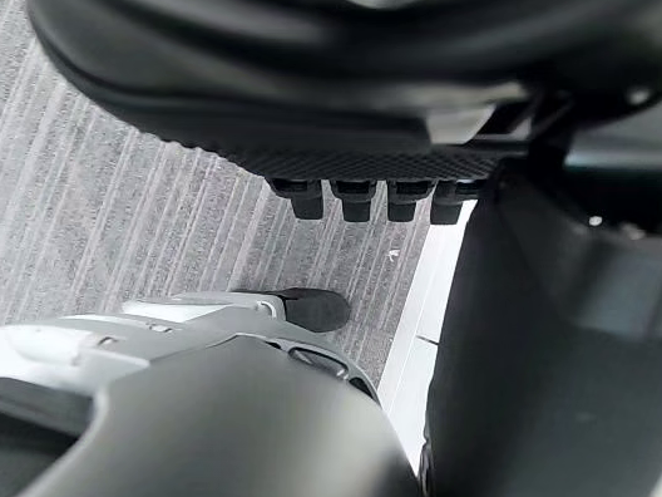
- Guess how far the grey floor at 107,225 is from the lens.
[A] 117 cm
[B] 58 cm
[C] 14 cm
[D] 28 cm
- [B] 58 cm
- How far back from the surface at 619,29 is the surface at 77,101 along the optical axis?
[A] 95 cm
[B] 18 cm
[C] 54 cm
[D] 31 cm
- [C] 54 cm
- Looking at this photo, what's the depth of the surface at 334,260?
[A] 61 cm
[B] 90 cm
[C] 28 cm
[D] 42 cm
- [A] 61 cm
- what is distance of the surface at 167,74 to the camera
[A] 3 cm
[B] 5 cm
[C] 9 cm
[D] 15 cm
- [B] 5 cm
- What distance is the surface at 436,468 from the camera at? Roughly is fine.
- 7 cm
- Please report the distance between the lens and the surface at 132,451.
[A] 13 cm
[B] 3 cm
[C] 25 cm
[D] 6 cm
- [D] 6 cm
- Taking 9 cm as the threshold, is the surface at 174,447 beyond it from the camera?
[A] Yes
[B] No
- [B] No
